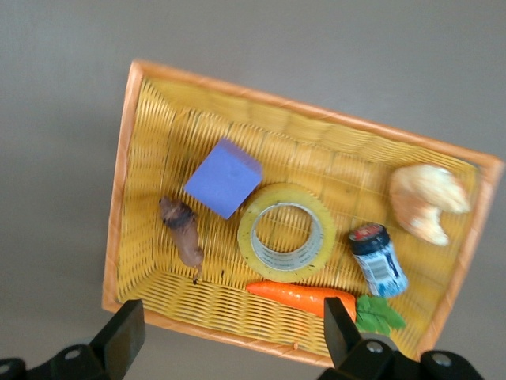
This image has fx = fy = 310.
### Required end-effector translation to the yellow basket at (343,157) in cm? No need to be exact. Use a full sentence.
The move that takes the tool tip to the yellow basket, in its own frame, is 12 centimetres right, 8 centimetres up and 22 centimetres forward.

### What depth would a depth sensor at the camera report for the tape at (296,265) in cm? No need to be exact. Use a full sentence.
Looking through the camera, the tape is about 37 centimetres away.

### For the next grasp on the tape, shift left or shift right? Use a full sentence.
Compared with the jaws, the tape is off to the right.

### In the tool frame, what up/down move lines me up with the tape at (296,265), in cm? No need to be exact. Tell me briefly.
Move 5 centimetres down.

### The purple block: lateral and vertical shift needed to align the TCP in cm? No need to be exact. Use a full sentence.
The in-plane displacement between the gripper axis and the purple block amounts to 1 centimetre left and 6 centimetres up.

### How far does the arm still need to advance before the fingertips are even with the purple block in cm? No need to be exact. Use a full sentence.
Looking down the gripper's axis, the fingertips are behind the purple block by 17 centimetres.

